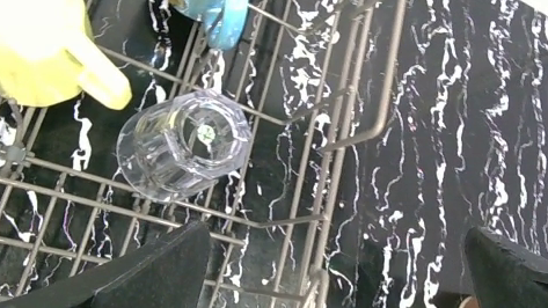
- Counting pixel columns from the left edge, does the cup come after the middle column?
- No
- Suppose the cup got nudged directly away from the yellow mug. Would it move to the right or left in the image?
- Right
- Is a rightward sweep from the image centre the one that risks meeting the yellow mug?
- No
